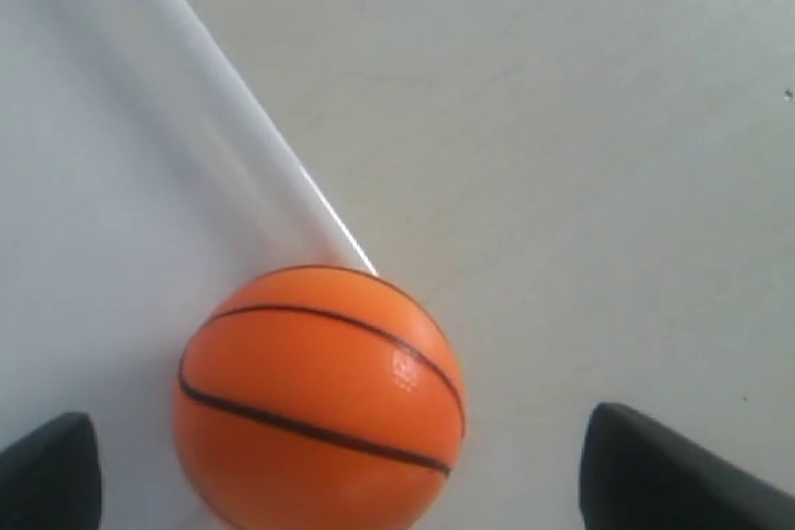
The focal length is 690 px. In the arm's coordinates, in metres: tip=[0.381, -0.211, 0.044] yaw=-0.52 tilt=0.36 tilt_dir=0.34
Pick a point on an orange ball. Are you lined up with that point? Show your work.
Orange ball: pixel (319, 395)
Spot straight below the gripper: (352, 489)
Error right in the picture ~ -0.005 m
Error up in the picture ~ 0.017 m
Picture right, in the arm's axes = (cos(yaw), sin(yaw)) = (cos(-0.52), sin(-0.52)) = (0.868, -0.497)
Picture up, in the arm's axes = (-sin(yaw), cos(yaw)) = (0.497, 0.868)
Move = error right * picture right + error up * picture up = -0.005 * (0.868, -0.497) + 0.017 * (0.497, 0.868) = (0.004, 0.017) m
New position = tip + move = (0.381, -0.211) + (0.004, 0.017) = (0.385, -0.194) m
Length of the move = sqrt(0.004**2 + 0.017**2) = 0.017 m
Lined up (within 0.02 m)? 0.017 < 0.02, so yes
